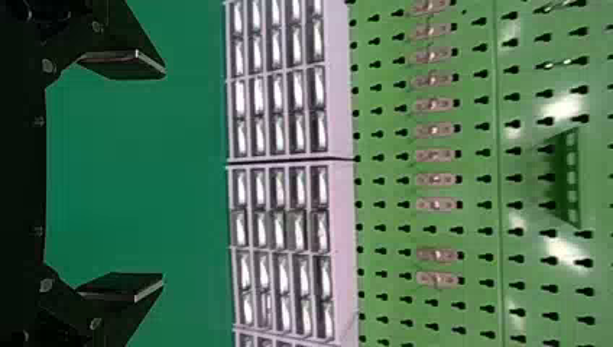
[request] Depth of the spot at pixel x=256, y=107 from the viewer?
Options: 23.8 inches | 3.1 inches | 12.0 inches | 6.1 inches
[reply] 23.8 inches
[request] Give the 3D distance separating the spot at pixel x=256, y=107 and the spot at pixel x=427, y=126.
Options: 6.3 inches | 13.4 inches | 2.9 inches | 1.4 inches
[reply] 13.4 inches
[request] Need depth of the spot at pixel x=221, y=328 from the camera.
Options: 23.9 inches | 16.8 inches
[reply] 23.9 inches
